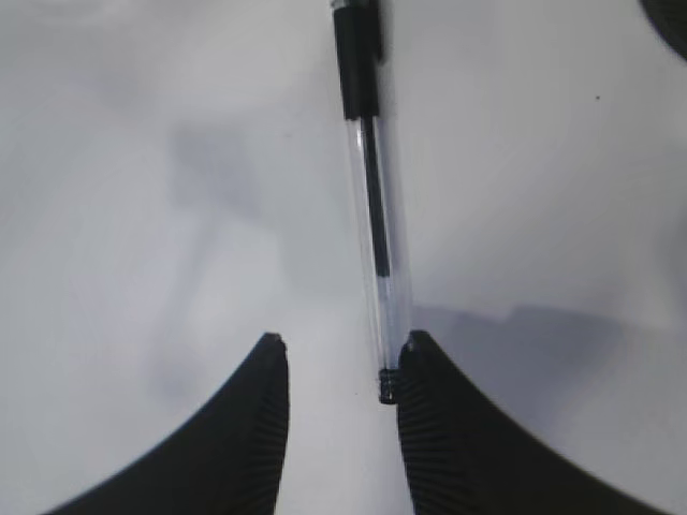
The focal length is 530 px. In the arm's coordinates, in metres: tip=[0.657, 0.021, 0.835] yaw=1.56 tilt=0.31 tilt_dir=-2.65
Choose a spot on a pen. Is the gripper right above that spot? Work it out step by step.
Pen: at (370, 204)
Where the gripper would land: (357, 301)
Offset right in the image ≈ 0.004 m
Offset up in the image ≈ 0.030 m
Image right, in the arm's axes = (cos(yaw), sin(yaw)) = (cos(1.56), sin(1.56)) = (0.011, 1.000)
Image up, in the arm's axes = (-sin(yaw), cos(yaw)) = (-1.000, 0.011)
Move = offset right · image right + offset up · image up = 0.004 · (0.011, 1.000) + 0.030 · (-1.000, 0.011) = (-0.030, 0.004) m
Goal = tip + move = (0.657, 0.021) + (-0.030, 0.004) = (0.627, 0.025) m
Length of the move = √((-0.030)² + 0.004²) = 0.030 m
Lined up (within 0.02 m)? 0.030 ≥ 0.02, so no
